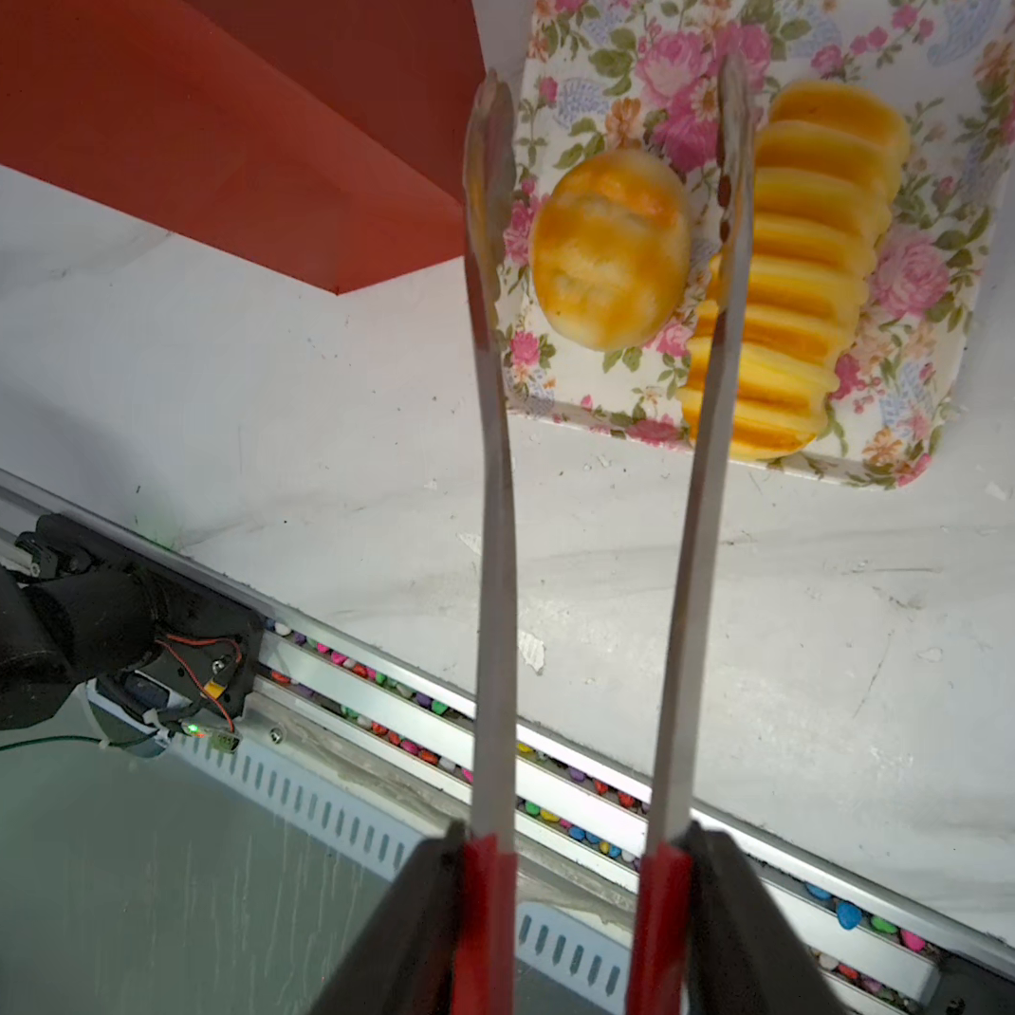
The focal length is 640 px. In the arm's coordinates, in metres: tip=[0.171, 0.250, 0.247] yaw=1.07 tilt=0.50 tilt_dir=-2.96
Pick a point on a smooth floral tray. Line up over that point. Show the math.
Smooth floral tray: pixel (991, 98)
Going straight down, the gripper lands at: (572, 870)
Offset right in the picture ≈ 0.102 m
Offset up in the picture ≈ 0.194 m
Picture right, in the arm's axes = (cos(yaw), sin(yaw)) = (cos(1.07), sin(1.07)) = (0.480, 0.877)
Picture up, in the arm's axes = (-sin(yaw), cos(yaw)) = (-0.877, 0.480)
Move = offset right * picture right + offset up * picture up = 0.102 * (0.480, 0.877) + 0.194 * (-0.877, 0.480) = (-0.121, 0.183) m
New position = tip + move = (0.171, 0.250) + (-0.121, 0.183) = (0.050, 0.433) m
Distance to move = sqrt((-0.121)^2 + 0.183^2) = 0.219 m
Lined up to begin with (within 0.02 m)? 0.219 >= 0.02, so no
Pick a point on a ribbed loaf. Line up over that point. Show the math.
Ribbed loaf: pixel (803, 265)
Going straight down, the gripper lands at: (572, 870)
Offset right in the picture ≈ 0.030 m
Offset up in the picture ≈ 0.126 m
Picture right, in the arm's axes = (cos(yaw), sin(yaw)) = (cos(1.07), sin(1.07)) = (0.480, 0.877)
Picture up, in the arm's axes = (-sin(yaw), cos(yaw)) = (-0.877, 0.480)
Move = offset right * picture right + offset up * picture up = 0.030 * (0.480, 0.877) + 0.126 * (-0.877, 0.480) = (-0.096, 0.087) m
New position = tip + move = (0.171, 0.250) + (-0.096, 0.087) = (0.075, 0.337) m
Distance to move = sqrt((-0.096)^2 + 0.087^2) = 0.130 m
Lined up to begin with (within 0.02 m)? 0.130 >= 0.02, so no
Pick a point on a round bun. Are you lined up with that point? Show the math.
Round bun: pixel (612, 244)
Going straight down, the gripper lands at: (572, 870)
Offset right in the picture ≈ -0.046 m (measured in the arm's xy plane; from this camera angle, the point appears right of the landing spot)
Offset up in the picture ≈ 0.139 m
Picture right, in the arm's axes = (cos(yaw), sin(yaw)) = (cos(1.07), sin(1.07)) = (0.480, 0.877)
Picture up, in the arm's axes = (-sin(yaw), cos(yaw)) = (-0.877, 0.480)
Move = offset right * picture right + offset up * picture up = -0.046 * (0.480, 0.877) + 0.139 * (-0.877, 0.480) = (-0.144, 0.026) m
New position = tip + move = (0.171, 0.250) + (-0.144, 0.026) = (0.027, 0.276) m
Distance to move = sqrt((-0.144)^2 + 0.026^2) = 0.146 m
Lined up (within 0.02 m)? 0.146 >= 0.02, so no
